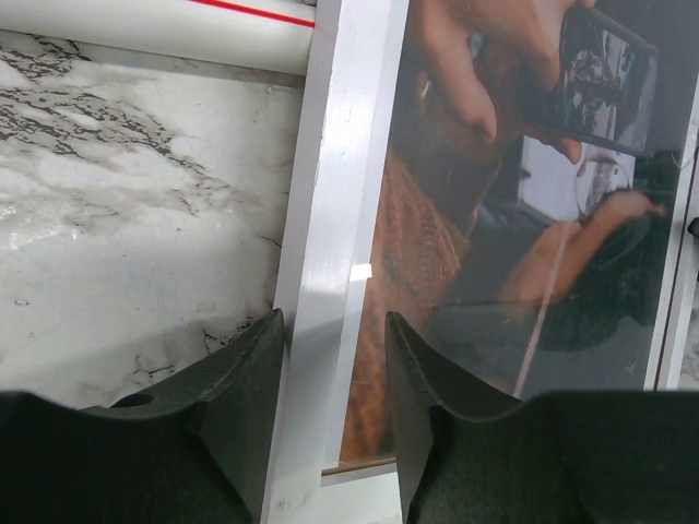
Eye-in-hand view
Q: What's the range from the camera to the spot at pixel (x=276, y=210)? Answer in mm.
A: It's roughly 180 millimeters from the lens.
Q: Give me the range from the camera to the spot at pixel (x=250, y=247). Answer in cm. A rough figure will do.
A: 17 centimeters, roughly.
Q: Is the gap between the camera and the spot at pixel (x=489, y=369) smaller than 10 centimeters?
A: No.
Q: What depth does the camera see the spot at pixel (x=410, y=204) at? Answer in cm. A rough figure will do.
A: Roughly 18 centimeters.
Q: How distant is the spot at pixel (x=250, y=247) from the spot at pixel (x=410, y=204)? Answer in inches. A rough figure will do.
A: 3 inches
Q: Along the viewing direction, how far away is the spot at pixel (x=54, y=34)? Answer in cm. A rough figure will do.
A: It's roughly 13 centimeters from the lens.
